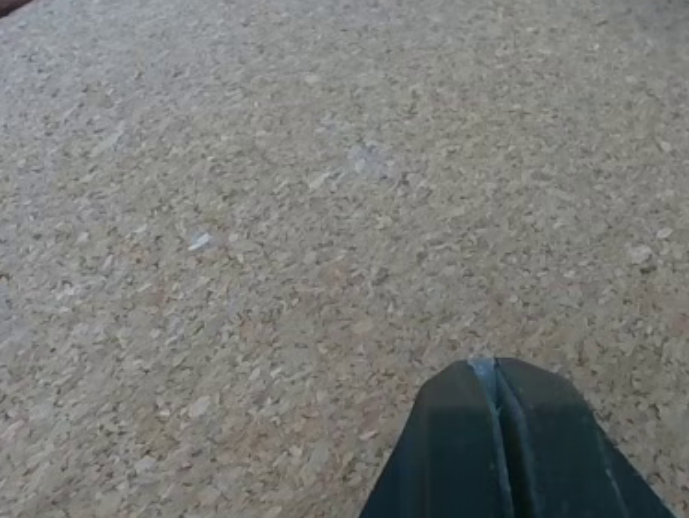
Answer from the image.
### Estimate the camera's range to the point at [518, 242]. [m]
about 0.123 m

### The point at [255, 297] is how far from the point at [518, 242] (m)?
about 0.046 m

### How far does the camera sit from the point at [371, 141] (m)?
about 0.148 m

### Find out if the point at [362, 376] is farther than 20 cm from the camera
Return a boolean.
false

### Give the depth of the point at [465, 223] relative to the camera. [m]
about 0.128 m

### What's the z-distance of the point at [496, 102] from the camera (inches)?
about 6.0 in

